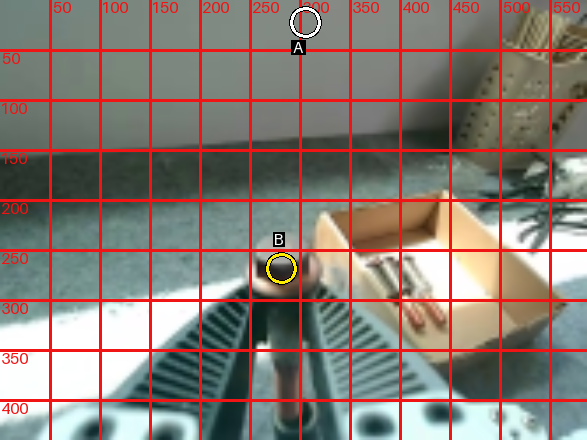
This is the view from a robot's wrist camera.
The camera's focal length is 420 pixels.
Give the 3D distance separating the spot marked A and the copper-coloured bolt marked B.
41 centimeters.
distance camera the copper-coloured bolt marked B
11 centimeters.
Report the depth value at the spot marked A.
46 centimeters.
